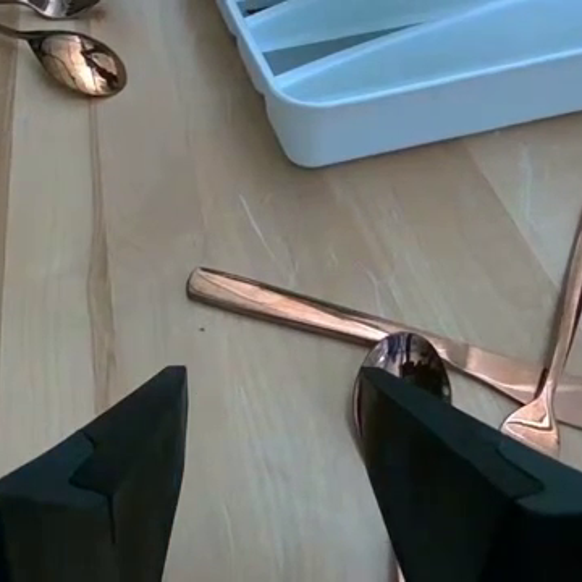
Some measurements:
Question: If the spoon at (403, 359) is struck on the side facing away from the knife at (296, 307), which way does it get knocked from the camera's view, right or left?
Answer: Left.

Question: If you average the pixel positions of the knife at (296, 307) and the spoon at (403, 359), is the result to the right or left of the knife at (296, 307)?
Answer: Right.

